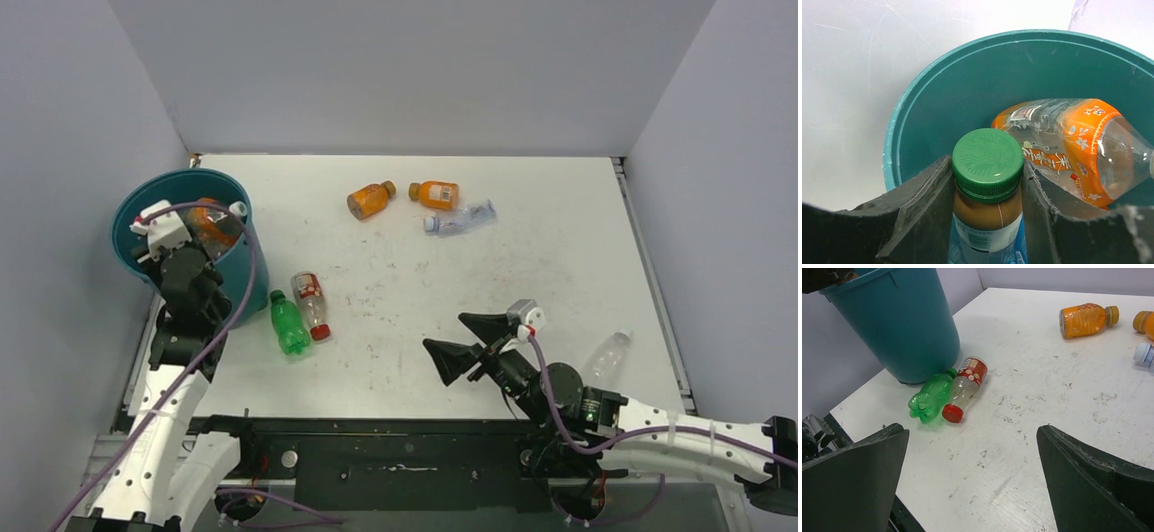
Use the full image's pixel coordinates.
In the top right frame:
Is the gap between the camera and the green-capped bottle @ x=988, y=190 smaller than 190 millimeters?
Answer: yes
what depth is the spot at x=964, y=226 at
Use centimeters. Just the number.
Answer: 13.5
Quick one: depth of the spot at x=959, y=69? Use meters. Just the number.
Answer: 0.241
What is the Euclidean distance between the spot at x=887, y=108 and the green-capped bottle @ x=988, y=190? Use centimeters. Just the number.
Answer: 23.0
